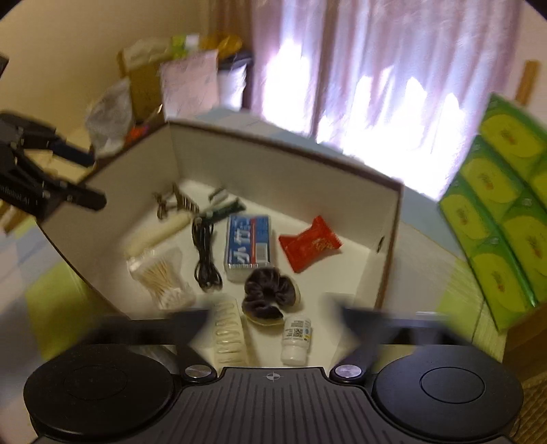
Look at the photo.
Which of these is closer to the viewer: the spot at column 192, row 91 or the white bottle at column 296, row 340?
The white bottle at column 296, row 340

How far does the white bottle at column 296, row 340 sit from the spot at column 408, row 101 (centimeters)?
About 117.3 cm

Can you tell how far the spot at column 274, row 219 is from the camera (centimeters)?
About 34.5 cm

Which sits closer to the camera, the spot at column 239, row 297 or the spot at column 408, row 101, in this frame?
The spot at column 239, row 297

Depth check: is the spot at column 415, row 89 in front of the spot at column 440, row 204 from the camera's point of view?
No

